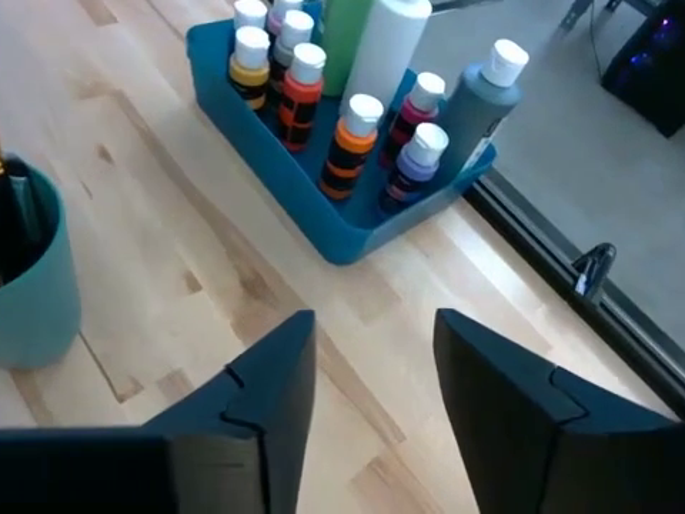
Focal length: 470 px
Determine how far the end effector tips are from the red-orange bottle @ (304, 83). Use centimetres. A rough figure will do. Leave out the unit.
32

Tell me whether the green cup @ (12, 326) sits left of the fingers.
yes

From the tips of the fingers, how far is it to the tray @ (346, 227) (centimetres)? A rough figure will do. Leave out the unit.
23

tcp to the green cup @ (12, 326) along the approach axis, how far
Use centimetres. A rough figure will do. Leave out the unit.
10

